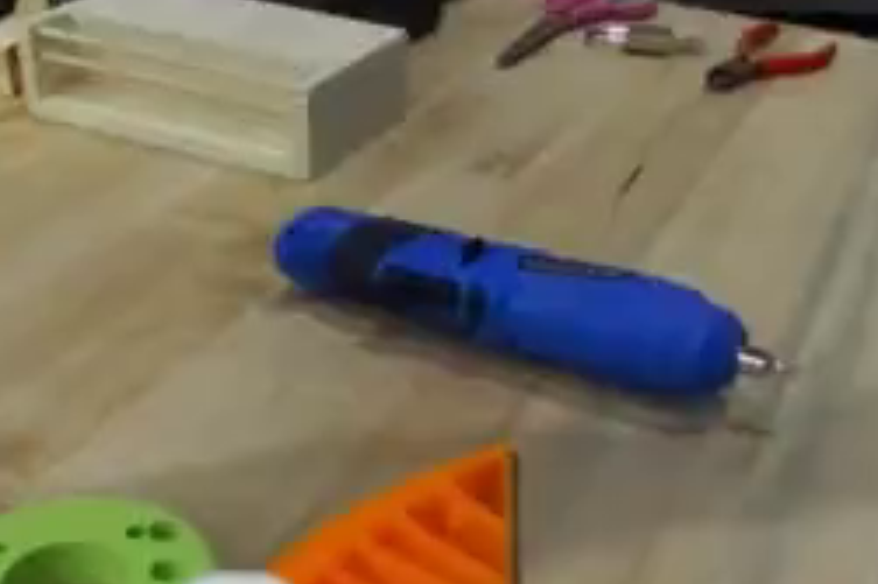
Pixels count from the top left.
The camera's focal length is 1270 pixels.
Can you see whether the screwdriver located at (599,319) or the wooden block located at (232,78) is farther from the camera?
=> wooden block
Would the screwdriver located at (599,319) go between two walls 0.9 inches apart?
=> no
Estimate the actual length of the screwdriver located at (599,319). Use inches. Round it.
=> 9
